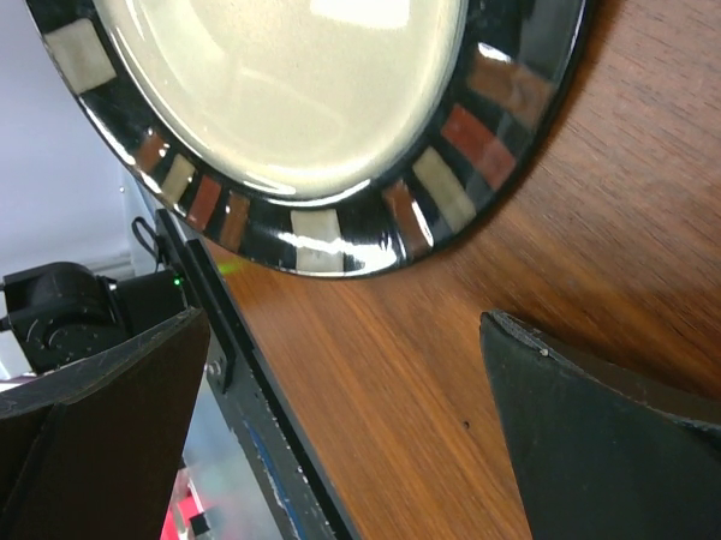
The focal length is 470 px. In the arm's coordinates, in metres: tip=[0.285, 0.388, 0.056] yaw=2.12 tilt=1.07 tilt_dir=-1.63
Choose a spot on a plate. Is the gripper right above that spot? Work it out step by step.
Plate: pixel (313, 84)
Where the gripper would land: (440, 286)
Offset right in the picture ~ -0.053 m
Offset up in the picture ~ 0.069 m
Picture right, in the arm's axes = (cos(yaw), sin(yaw)) = (cos(2.12), sin(2.12)) = (-0.522, 0.853)
Picture up, in the arm's axes = (-sin(yaw), cos(yaw)) = (-0.853, -0.522)
Move = offset right * picture right + offset up * picture up = -0.053 * (-0.522, 0.853) + 0.069 * (-0.853, -0.522) = (-0.031, -0.081) m
Goal = tip + move = (0.285, 0.388) + (-0.031, -0.081) = (0.254, 0.307) m
Length of the move = sqrt((-0.031)**2 + (-0.081)**2) = 0.087 m
Lined up (within 0.02 m)? 0.087 >= 0.02, so no
